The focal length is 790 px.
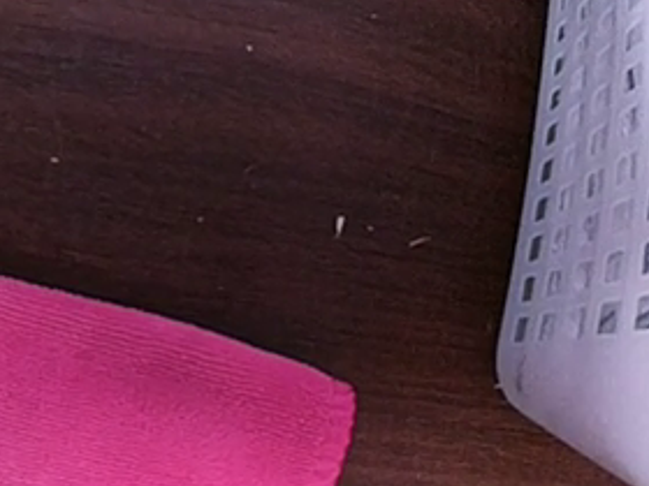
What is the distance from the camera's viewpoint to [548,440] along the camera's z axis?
0.221 meters

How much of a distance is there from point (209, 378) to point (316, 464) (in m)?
0.031

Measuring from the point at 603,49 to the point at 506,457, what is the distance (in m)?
0.112

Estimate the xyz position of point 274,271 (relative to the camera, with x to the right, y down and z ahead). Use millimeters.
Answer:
(-12, 7, 188)

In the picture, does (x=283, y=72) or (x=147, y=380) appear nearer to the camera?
(x=147, y=380)

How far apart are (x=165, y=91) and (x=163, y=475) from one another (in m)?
0.088

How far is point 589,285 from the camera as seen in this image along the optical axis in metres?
0.163

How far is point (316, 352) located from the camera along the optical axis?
0.191 metres

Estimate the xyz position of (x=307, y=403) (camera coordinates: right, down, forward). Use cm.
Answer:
(-0.3, 3.5, 17.0)

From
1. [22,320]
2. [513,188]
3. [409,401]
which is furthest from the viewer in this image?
[513,188]

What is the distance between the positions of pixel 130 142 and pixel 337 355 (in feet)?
0.235

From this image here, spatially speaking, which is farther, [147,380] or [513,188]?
[513,188]

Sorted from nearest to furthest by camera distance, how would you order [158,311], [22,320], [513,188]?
1. [22,320]
2. [158,311]
3. [513,188]

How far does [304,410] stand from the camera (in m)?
0.170

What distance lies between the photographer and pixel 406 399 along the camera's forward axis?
0.201 meters

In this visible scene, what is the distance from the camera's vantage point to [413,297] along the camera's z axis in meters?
0.204

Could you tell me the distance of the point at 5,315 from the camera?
0.150 meters

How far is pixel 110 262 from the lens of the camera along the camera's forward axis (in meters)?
0.171

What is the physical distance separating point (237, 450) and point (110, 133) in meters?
0.077

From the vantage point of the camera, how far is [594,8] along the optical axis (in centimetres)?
19.1

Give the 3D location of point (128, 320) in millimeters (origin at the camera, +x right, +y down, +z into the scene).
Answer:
(-41, 16, 161)

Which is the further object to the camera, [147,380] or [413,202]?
[413,202]

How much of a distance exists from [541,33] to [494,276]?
7.8cm
